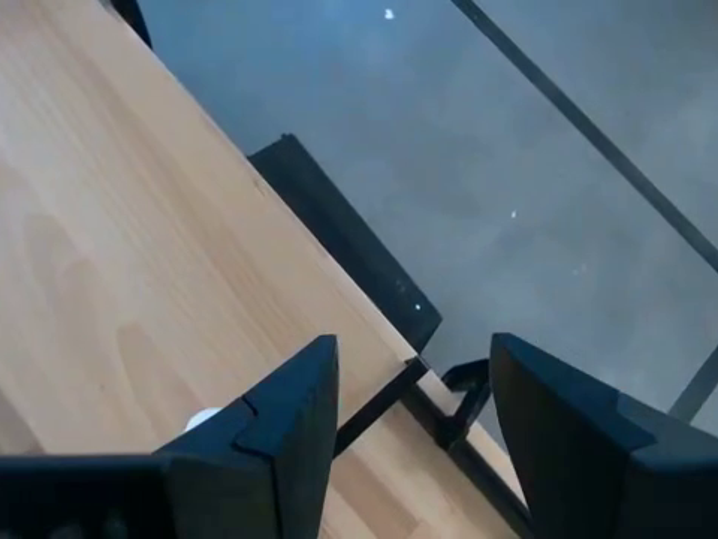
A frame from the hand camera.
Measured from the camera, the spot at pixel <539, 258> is 1505 millimetres away.
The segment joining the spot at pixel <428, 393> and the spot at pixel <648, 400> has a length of 1299 millimetres.
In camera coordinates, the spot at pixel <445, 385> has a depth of 481 millimetres.
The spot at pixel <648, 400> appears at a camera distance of 1437 millimetres.
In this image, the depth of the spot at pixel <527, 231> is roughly 1526 millimetres.
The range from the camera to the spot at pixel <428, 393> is 469 millimetres.
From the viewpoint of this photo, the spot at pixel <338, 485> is 441 millimetres away.
